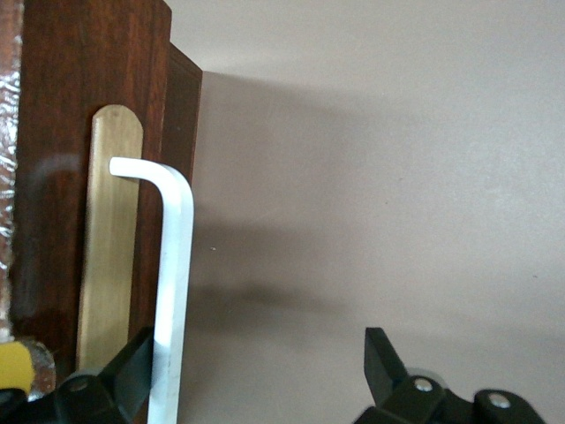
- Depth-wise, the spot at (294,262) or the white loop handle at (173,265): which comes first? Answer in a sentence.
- Out of the spot at (294,262) and the white loop handle at (173,265), closest to the camera is the white loop handle at (173,265).
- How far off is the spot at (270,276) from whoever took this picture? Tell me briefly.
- The camera depth at the spot at (270,276) is 28.1 cm.
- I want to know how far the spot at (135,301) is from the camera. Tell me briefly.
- The depth of the spot at (135,301) is 16.6 cm.
